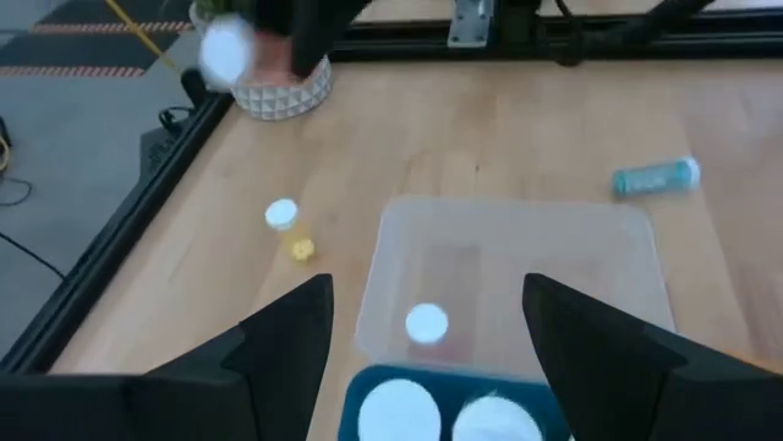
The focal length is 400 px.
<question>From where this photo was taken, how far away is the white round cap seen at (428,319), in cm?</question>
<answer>24.7</answer>
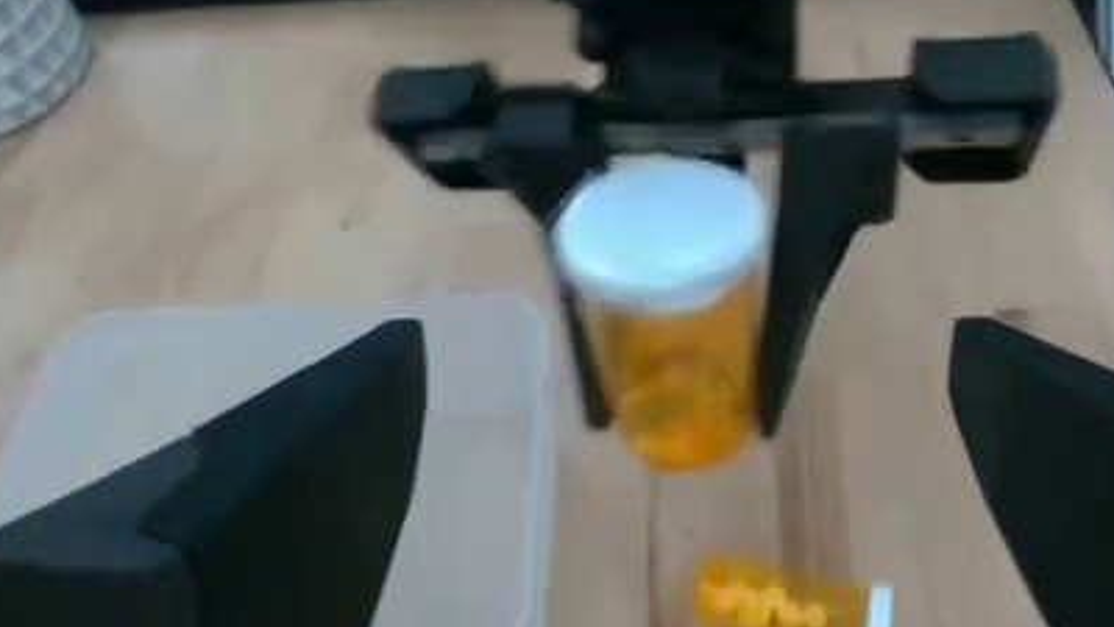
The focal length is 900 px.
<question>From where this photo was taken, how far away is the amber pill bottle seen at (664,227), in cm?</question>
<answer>19.2</answer>
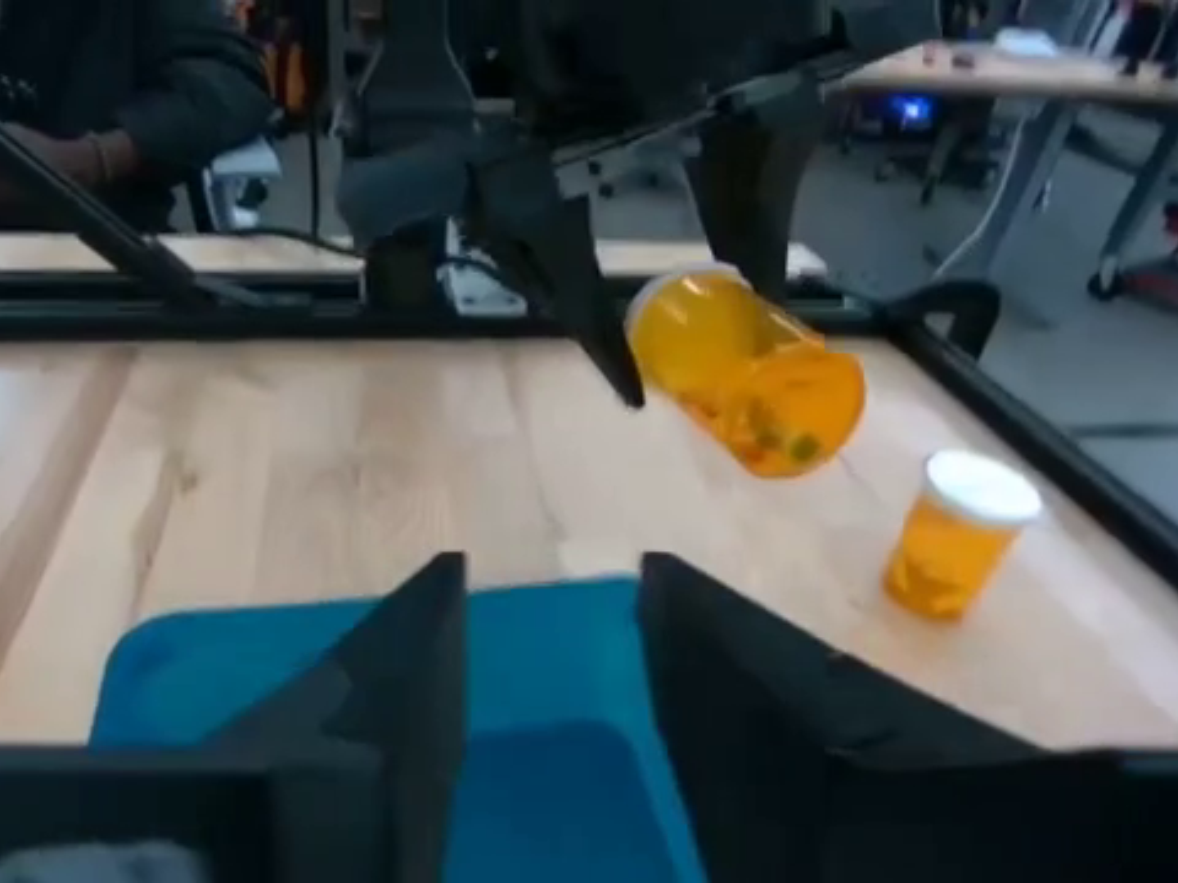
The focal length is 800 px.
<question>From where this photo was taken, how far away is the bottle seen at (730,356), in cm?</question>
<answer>21.6</answer>
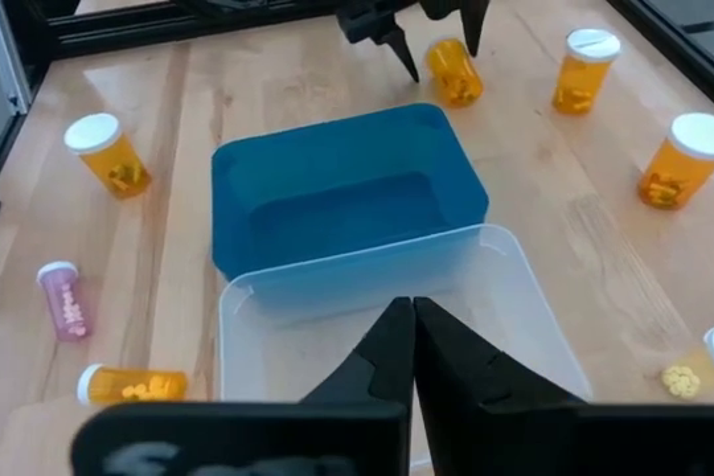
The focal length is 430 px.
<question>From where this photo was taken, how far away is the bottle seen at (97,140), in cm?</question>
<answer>35.3</answer>
